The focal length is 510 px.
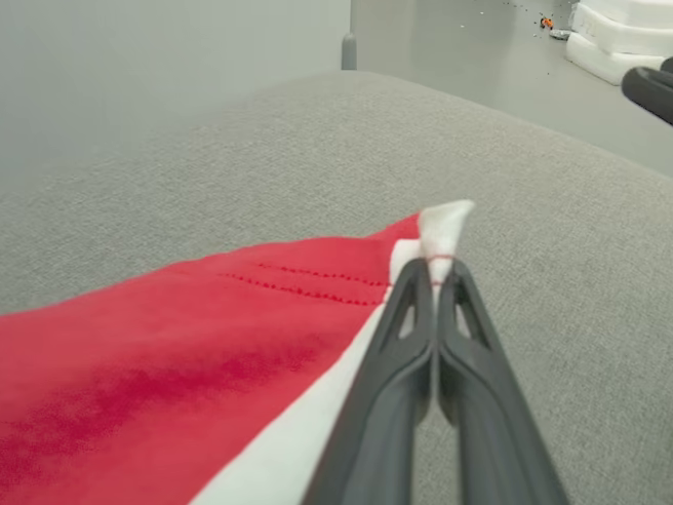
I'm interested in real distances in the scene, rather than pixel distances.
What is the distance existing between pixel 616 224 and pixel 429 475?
25.1cm

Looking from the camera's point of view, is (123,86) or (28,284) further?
(123,86)

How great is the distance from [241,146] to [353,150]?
86 mm

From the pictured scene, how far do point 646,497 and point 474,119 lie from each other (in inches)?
14.17

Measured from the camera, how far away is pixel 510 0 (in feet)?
7.993

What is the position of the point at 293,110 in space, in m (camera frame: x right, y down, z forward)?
(-0.037, -0.130, 0.467)

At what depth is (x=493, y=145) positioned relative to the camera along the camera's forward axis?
425 millimetres

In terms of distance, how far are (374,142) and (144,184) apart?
175 millimetres

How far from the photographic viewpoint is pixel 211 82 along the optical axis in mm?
832

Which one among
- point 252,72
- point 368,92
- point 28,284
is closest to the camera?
point 28,284

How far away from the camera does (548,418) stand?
0.218 metres

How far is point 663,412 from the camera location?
228 millimetres

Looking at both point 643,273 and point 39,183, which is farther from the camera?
point 39,183

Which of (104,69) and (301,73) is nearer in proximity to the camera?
(104,69)

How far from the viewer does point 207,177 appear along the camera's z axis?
36.3cm

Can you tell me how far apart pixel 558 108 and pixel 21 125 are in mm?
1387

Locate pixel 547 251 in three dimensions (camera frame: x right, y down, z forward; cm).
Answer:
(13.7, 0.0, 30.9)

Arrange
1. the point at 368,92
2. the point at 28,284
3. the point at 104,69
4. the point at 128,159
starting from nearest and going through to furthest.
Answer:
the point at 28,284 < the point at 128,159 < the point at 368,92 < the point at 104,69

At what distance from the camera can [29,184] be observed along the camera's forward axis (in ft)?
1.158

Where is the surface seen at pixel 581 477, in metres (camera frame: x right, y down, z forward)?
(0.103, 0.096, 0.199)

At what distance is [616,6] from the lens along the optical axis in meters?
1.500

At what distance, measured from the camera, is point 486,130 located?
451mm

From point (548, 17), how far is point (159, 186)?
7.884ft
